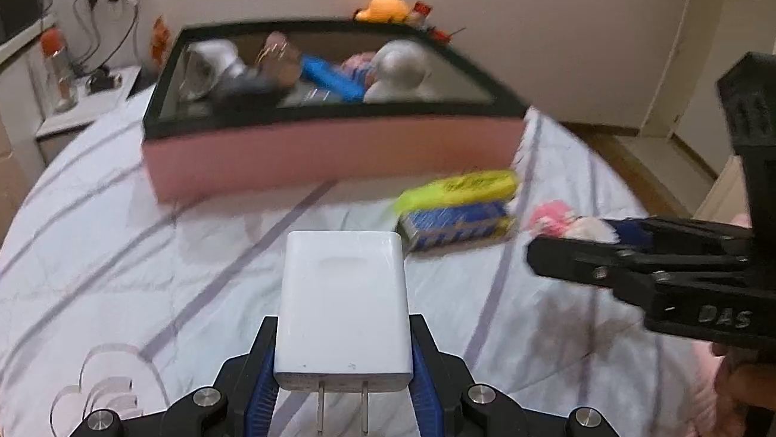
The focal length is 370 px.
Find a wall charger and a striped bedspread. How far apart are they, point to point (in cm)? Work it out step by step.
Wall charger: pixel (342, 305), depth: about 10.5 cm
Striped bedspread: pixel (122, 257), depth: about 19.1 cm
Difference in the image plane: about 13.0 cm
Depth difference = 19.1 - 10.5 = 8.6 cm
Straight-line distance = sqrt(difference in the image plane^2 + depth difference^2) = sqrt(13.0^2 + 8.6^2) = 15.6 cm
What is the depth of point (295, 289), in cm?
10.8
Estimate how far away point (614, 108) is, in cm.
201.0
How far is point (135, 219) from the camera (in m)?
0.213
